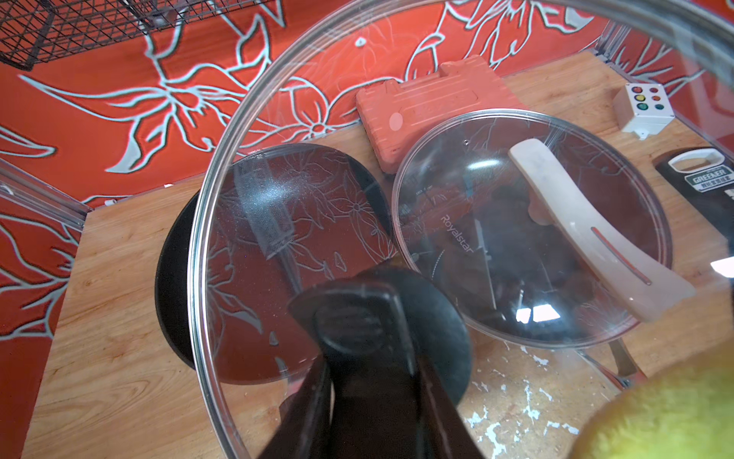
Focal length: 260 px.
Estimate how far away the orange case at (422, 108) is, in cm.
49.2
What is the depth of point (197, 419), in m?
0.338
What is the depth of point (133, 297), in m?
0.440
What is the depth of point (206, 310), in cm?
14.6
